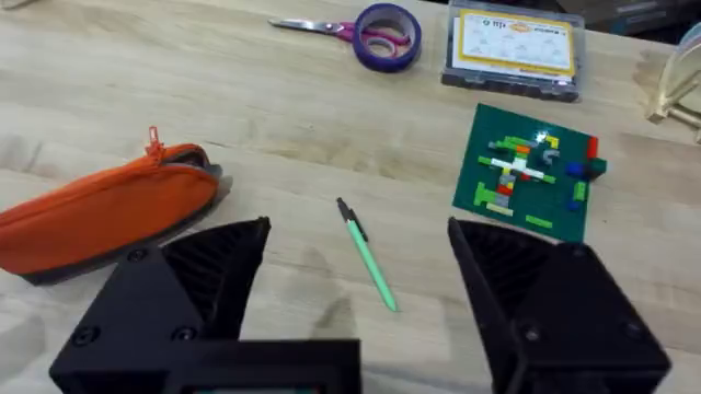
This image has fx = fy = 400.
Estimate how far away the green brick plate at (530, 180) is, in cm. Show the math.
Physical size ≈ 15.3 cm
Edges: (464, 155), (588, 191)
Apparent size = √((588 - 464)² + (191 - 155)²) = 129 px
Depth = focal length · physical size / apparent size = 400 · 15.3 / 129 = 47.4 cm
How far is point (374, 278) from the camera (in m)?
0.456
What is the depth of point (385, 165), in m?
0.515
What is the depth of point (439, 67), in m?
0.581
